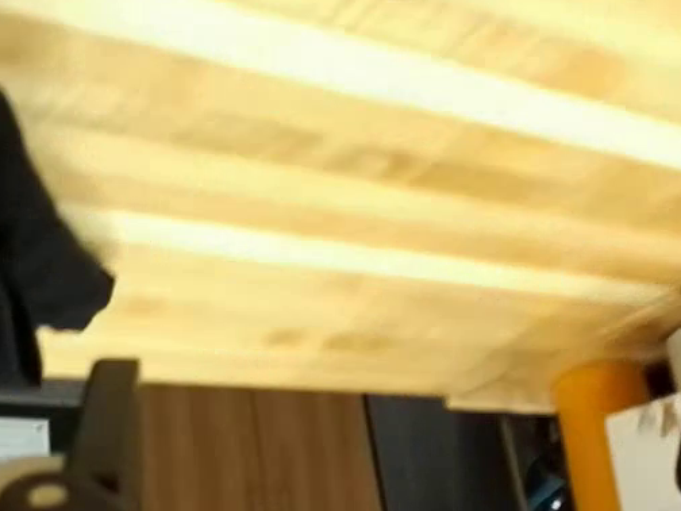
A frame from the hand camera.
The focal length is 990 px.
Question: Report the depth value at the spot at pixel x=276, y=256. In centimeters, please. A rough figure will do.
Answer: 49

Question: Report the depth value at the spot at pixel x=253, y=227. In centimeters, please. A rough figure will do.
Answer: 45

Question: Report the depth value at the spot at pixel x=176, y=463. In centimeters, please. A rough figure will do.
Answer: 262

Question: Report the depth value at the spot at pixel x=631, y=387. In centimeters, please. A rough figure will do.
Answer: 73

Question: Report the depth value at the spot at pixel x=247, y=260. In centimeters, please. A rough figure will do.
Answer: 48

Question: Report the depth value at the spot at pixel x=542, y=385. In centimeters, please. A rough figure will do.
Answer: 79

